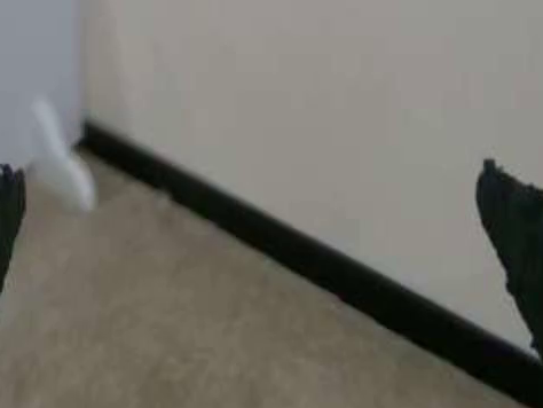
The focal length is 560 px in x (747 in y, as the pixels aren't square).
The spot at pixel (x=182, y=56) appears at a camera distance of 840 millimeters.
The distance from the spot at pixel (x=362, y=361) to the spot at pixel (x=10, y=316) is 443 millimeters.
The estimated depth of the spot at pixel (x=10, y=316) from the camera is 676 millimeters.
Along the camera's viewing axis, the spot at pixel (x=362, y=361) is 711 millimeters out.
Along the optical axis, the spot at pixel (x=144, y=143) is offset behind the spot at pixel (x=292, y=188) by 141 millimeters.
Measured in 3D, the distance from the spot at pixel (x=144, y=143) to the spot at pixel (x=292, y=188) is 289 millimeters.
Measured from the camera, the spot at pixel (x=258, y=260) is 837 millimeters away.
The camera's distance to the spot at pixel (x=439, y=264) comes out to 712 millimeters.
